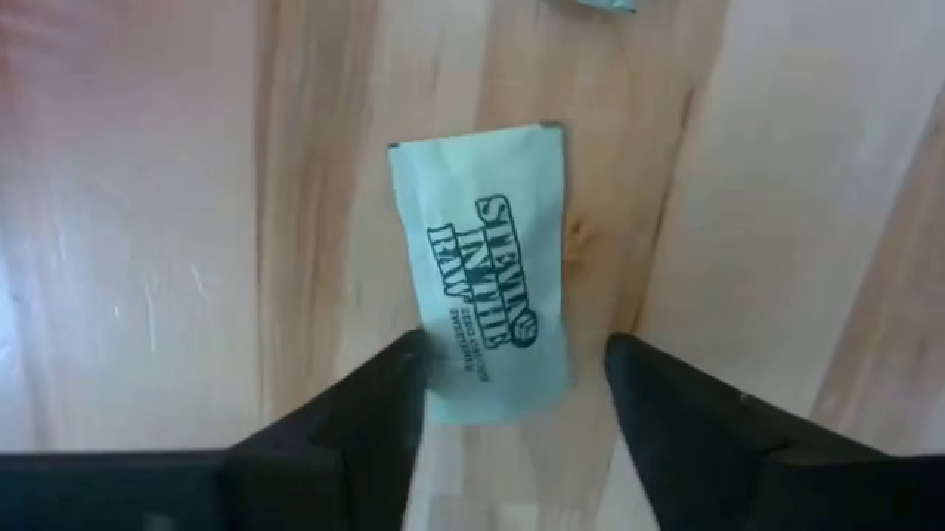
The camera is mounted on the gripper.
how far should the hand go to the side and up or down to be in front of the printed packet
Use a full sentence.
The alignment correction needed for the printed packet in the tool frame is 0.9 cm left and 1.9 cm up.
